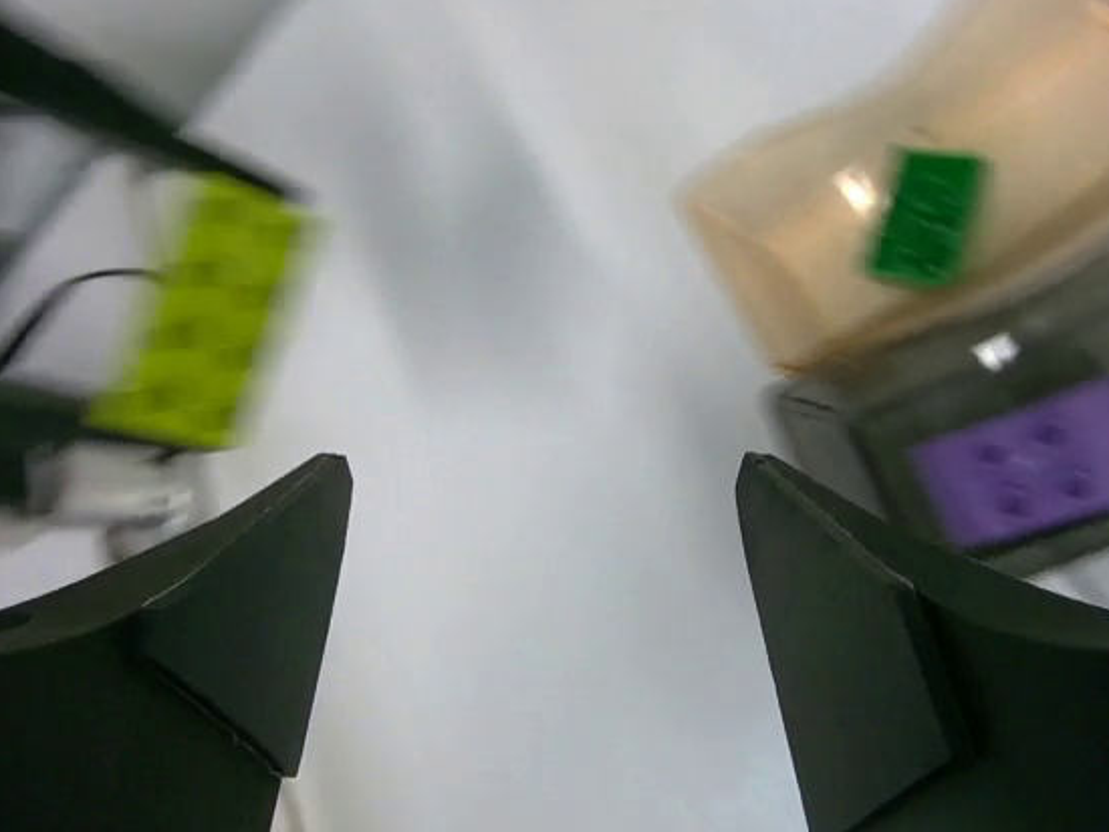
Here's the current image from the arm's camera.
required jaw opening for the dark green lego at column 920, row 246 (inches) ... 1.1
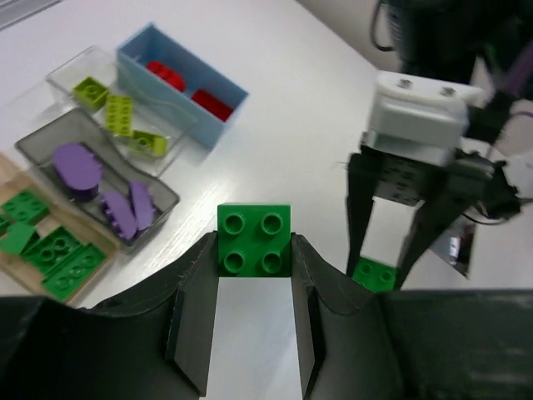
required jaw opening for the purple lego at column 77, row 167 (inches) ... 1.6
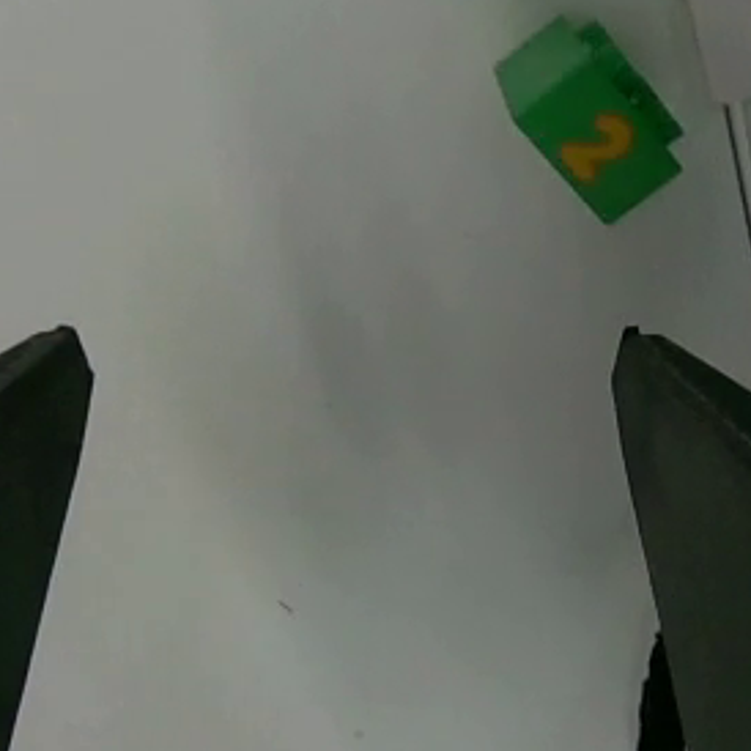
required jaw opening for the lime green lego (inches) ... 1.0
